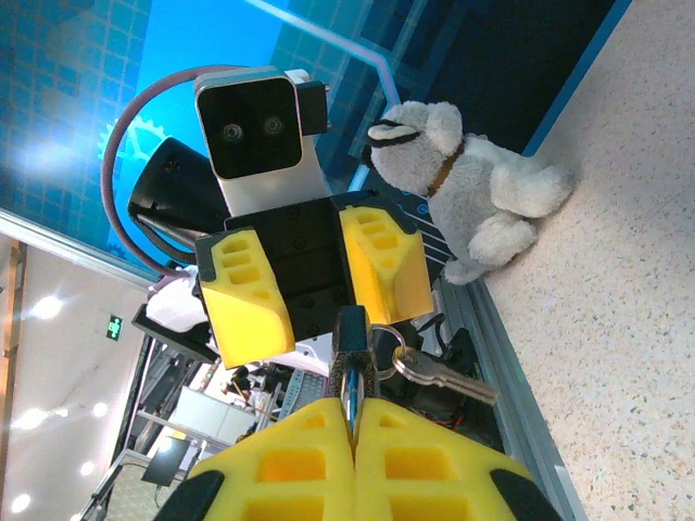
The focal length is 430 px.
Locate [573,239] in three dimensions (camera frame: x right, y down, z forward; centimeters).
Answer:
(22.2, -2.5, 41.8)

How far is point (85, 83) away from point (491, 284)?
0.700m

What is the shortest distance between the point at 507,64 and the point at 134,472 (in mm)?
3836

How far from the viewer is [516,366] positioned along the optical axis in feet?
1.378

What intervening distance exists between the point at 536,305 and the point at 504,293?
0.078 m

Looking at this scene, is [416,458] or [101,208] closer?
[416,458]

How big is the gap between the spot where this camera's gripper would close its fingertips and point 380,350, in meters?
0.340

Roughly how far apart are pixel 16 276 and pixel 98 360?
4.370 ft

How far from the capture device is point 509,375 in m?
0.424

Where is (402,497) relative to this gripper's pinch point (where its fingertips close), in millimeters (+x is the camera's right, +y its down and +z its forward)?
(6, -2, -35)

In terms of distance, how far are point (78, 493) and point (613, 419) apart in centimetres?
630.9

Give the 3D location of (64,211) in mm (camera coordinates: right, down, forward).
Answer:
(-530, -100, 785)

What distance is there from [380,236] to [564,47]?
610 millimetres

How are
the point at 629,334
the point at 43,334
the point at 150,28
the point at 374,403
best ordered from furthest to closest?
the point at 43,334 → the point at 150,28 → the point at 629,334 → the point at 374,403

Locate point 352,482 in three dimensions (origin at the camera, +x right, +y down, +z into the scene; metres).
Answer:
(0.000, 0.032, 0.062)

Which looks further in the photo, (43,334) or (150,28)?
(43,334)

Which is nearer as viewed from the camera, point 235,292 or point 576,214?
point 235,292

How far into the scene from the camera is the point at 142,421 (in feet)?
16.288

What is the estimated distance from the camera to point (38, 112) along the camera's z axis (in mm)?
705

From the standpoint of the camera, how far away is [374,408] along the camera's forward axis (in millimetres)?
84

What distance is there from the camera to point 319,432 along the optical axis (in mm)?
76

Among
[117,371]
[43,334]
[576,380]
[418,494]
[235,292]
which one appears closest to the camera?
[418,494]

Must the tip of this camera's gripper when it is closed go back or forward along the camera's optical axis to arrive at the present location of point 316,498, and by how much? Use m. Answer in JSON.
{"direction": "back", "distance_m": 0.035}

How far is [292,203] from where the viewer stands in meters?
0.213

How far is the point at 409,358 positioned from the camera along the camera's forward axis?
436 millimetres

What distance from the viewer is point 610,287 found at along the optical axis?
1.118ft

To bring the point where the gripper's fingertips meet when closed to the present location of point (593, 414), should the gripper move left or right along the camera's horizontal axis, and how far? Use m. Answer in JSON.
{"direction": "right", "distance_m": 0.174}
